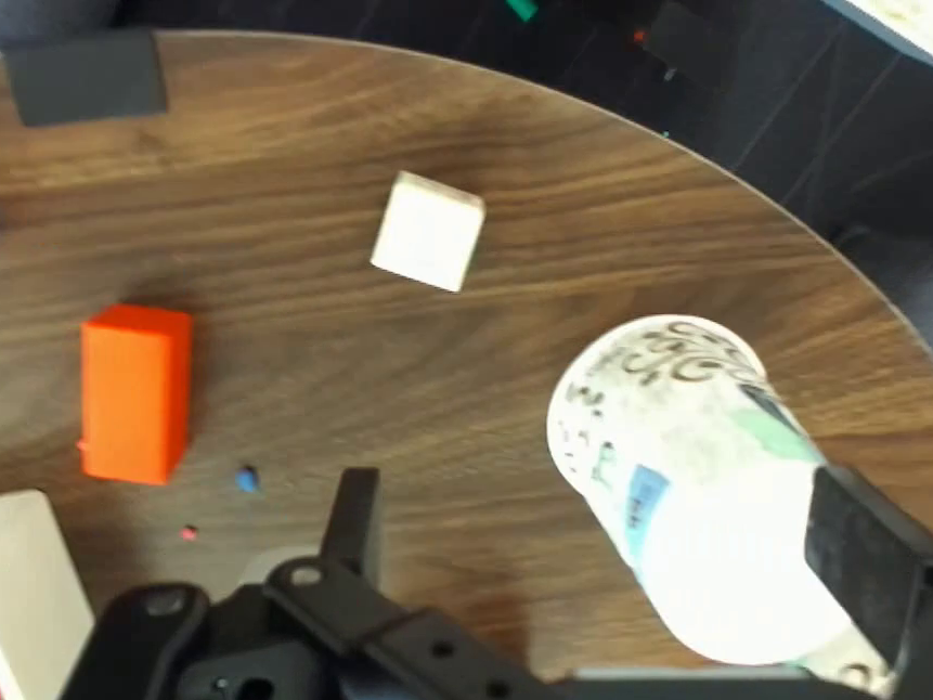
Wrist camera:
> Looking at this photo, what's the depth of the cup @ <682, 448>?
Roughly 24.0 centimeters.
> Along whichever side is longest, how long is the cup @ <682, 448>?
Estimated 13.4 centimeters.
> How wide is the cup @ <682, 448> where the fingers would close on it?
Probably around 6.6 centimeters.
